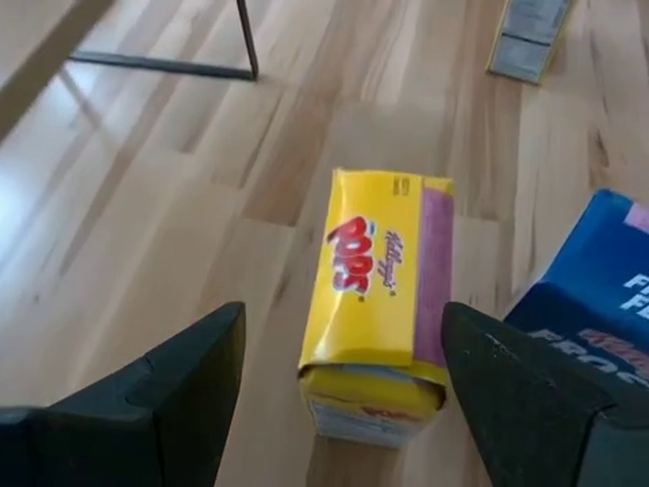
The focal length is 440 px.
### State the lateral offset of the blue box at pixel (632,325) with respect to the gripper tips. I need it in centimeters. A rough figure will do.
Right 7 centimeters

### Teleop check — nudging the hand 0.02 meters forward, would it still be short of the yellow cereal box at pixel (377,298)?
Nope

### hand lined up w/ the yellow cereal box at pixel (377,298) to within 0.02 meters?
Yep

